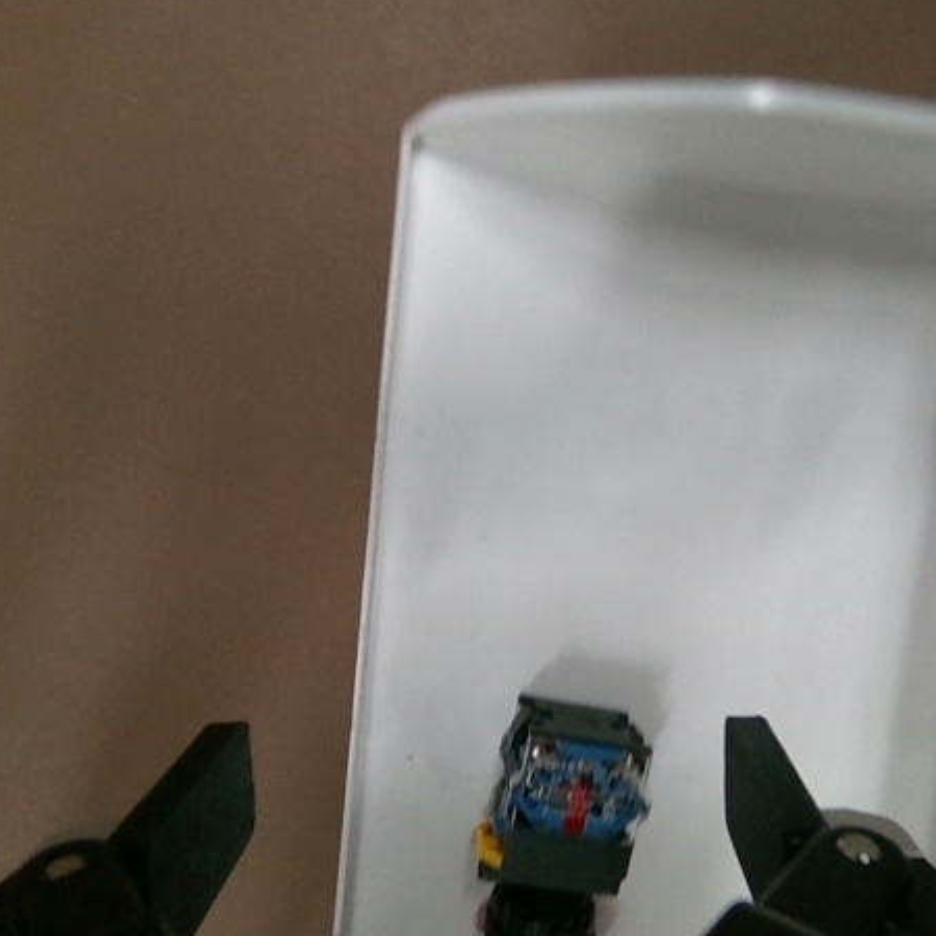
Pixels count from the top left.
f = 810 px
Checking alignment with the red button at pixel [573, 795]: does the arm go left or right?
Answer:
right
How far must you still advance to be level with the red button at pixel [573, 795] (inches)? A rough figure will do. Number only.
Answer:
2
